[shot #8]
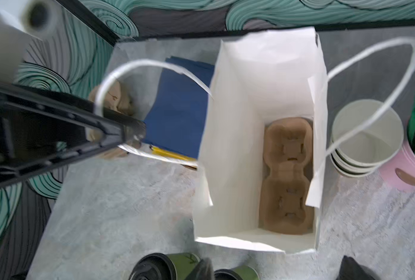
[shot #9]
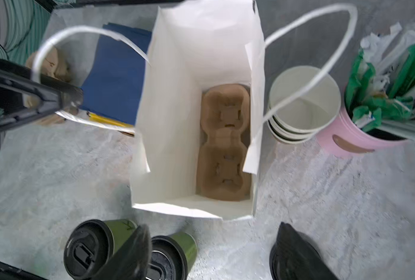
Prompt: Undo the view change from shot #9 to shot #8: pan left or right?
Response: right

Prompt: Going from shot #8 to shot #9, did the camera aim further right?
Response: yes

